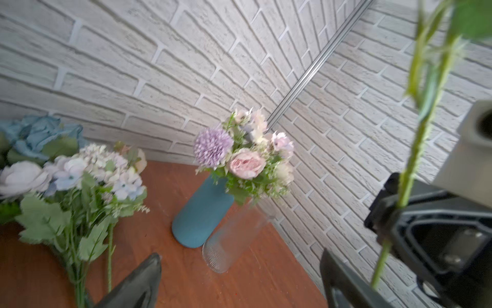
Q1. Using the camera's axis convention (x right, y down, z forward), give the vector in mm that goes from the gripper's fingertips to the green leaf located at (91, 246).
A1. (-230, 72, 170)

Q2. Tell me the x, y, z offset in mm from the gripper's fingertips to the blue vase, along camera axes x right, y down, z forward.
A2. (-97, 71, 301)

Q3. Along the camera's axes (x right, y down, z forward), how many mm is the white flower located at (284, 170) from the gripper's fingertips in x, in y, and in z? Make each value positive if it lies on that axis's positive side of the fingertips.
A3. (80, -33, 224)

